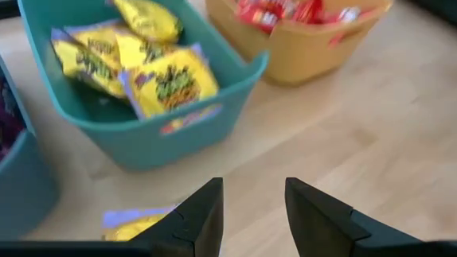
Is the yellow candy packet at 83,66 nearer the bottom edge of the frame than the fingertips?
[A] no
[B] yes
[A] no
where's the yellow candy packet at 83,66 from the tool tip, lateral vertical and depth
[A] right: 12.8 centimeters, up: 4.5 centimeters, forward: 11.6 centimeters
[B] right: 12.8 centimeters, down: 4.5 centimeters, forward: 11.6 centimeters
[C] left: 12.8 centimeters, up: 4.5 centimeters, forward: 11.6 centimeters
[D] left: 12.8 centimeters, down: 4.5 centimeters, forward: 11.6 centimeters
[C] left: 12.8 centimeters, up: 4.5 centimeters, forward: 11.6 centimeters
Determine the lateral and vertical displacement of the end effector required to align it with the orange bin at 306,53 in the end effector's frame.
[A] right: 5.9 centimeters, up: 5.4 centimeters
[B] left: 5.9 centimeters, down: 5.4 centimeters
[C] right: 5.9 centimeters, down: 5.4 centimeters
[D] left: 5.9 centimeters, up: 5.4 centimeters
[A] right: 5.9 centimeters, up: 5.4 centimeters
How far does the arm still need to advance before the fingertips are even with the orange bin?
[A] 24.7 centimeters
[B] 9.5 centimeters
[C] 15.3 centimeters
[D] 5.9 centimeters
[C] 15.3 centimeters
